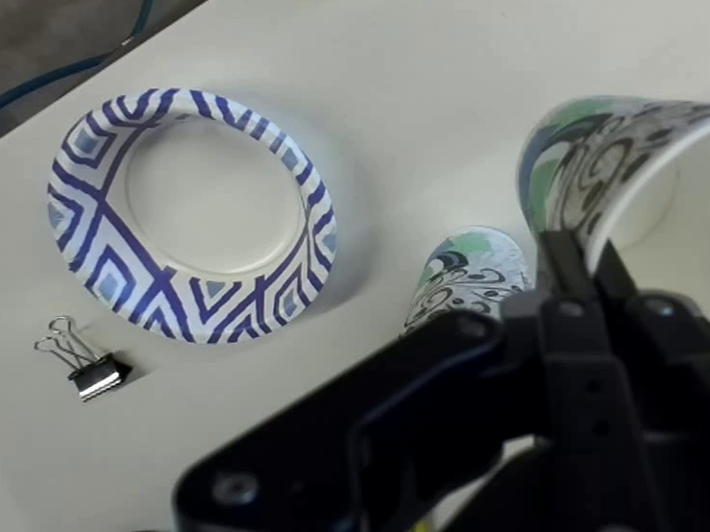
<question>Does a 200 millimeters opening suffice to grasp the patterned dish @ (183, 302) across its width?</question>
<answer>Yes</answer>
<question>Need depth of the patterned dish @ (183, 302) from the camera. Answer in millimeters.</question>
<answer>410 millimeters or so.</answer>
